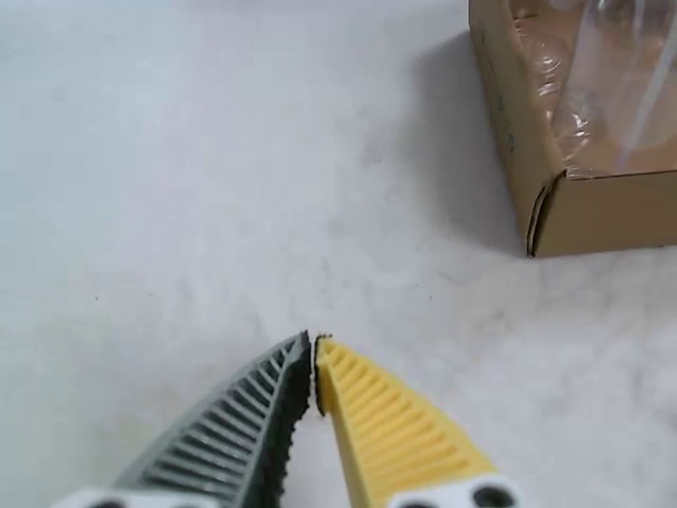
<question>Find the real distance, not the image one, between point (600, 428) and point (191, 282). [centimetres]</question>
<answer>They're about 17.9 cm apart.</answer>
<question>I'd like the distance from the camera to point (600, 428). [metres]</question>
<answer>0.165 m, roughly.</answer>
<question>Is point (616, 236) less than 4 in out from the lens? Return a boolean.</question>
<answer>false</answer>
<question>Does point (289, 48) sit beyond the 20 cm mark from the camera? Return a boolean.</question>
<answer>true</answer>
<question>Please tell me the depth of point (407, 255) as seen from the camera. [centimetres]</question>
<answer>21.4 cm or so.</answer>
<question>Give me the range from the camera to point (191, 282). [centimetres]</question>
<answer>22.8 cm, roughly.</answer>
